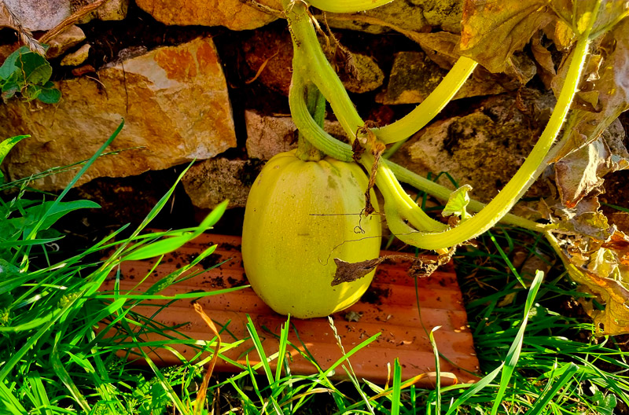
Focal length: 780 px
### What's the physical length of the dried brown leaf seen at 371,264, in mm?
About 122mm.

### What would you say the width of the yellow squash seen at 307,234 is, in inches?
About 6.1in.

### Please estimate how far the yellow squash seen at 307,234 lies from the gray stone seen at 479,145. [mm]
About 309mm.

